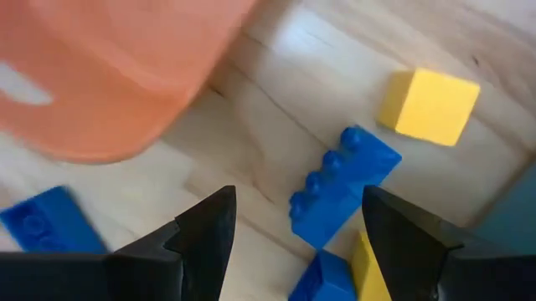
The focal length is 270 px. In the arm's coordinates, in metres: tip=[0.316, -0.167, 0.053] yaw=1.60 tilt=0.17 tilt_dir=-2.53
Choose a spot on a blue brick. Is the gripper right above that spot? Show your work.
Blue brick: at (358, 165)
Going straight down, the gripper lands at: (297, 163)
Offset right in the image ≈ 0.027 m
Offset up in the image ≈ 0.008 m
Image right, in the arm's axes = (cos(yaw), sin(yaw)) = (cos(1.60), sin(1.60)) = (-0.029, 1.000)
Image up, in the arm's axes = (-sin(yaw), cos(yaw)) = (-1.000, -0.029)
Move = offset right · image right + offset up · image up = 0.027 · (-0.029, 1.000) + 0.008 · (-1.000, -0.029) = (-0.009, 0.027) m
Goal = tip + move = (0.316, -0.167) + (-0.009, 0.027) = (0.307, -0.140) m
Distance to move = √((-0.009)² + 0.027²) = 0.028 m
Lined up (within 0.02 m)? 0.028 ≥ 0.02, so no
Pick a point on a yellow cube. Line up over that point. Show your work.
Yellow cube: at (430, 99)
Going straight down, the gripper lands at: (297, 163)
Offset right in the image ≈ 0.058 m
Offset up in the image ≈ 0.039 m
Image right, in the arm's axes = (cos(yaw), sin(yaw)) = (cos(1.60), sin(1.60)) = (-0.029, 1.000)
Image up, in the arm's axes = (-sin(yaw), cos(yaw)) = (-1.000, -0.029)
Move = offset right · image right + offset up · image up = 0.058 · (-0.029, 1.000) + 0.039 · (-1.000, -0.029) = (-0.041, 0.057) m
Goal = tip + move = (0.316, -0.167) + (-0.041, 0.057) = (0.275, -0.110) m
Distance to move = √((-0.041)² + 0.057²) = 0.070 m
Lined up before the move (within 0.02 m)? 0.070 ≥ 0.02, so no
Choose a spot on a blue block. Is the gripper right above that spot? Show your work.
Blue block: at (45, 221)
Going straight down, the gripper lands at: (297, 163)
Offset right in the image ≈ -0.153 m
Offset up in the image ≈ -0.036 m
Image right, in the arm's axes = (cos(yaw), sin(yaw)) = (cos(1.60), sin(1.60)) = (-0.029, 1.000)
Image up, in the arm's axes = (-sin(yaw), cos(yaw)) = (-1.000, -0.029)
Move = offset right · image right + offset up · image up = -0.153 · (-0.029, 1.000) + (-0.036) · (-1.000, -0.029) = (0.040, -0.152) m
Goal = tip + move = (0.316, -0.167) + (0.040, -0.152) = (0.356, -0.319) m
Distance to move = √(0.040² + (-0.152)²) = 0.157 m
Lined up (within 0.02 m)? 0.157 ≥ 0.02, so no
